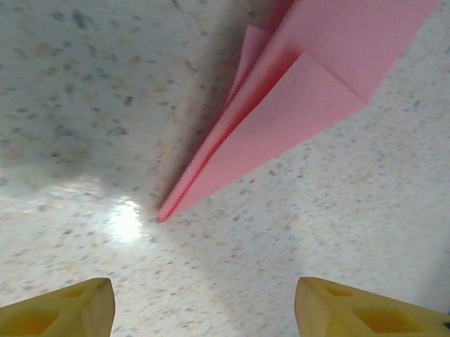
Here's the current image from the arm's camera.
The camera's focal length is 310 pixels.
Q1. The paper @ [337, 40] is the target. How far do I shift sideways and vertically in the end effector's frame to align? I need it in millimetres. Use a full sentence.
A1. In the gripper's frame, pointing the fingers straight at the paper @ [337, 40] calls for a shift of 58mm right and 68mm up.

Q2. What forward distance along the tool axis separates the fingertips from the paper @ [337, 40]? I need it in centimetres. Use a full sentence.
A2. Along where the gripper points, the separation between its tips and the paper @ [337, 40] is 7.8cm.

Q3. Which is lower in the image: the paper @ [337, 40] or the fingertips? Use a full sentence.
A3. In the image, the fingertips appear lower than the paper @ [337, 40].

